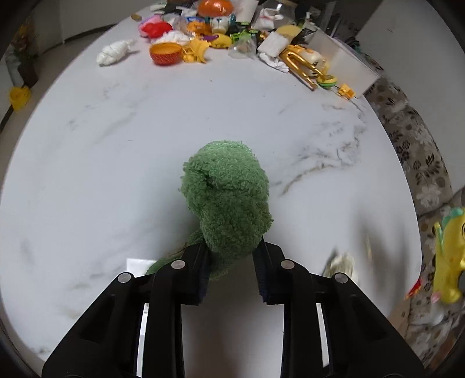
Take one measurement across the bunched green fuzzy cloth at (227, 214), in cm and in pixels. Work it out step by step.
Physical size ≈ 7.4 cm
Edge pixels: (220, 140), (232, 265)
Size in pixels = √((232 - 220)² + (265 - 140)²) = 126 px
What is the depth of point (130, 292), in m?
0.059
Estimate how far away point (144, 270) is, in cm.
11.4
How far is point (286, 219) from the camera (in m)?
0.163
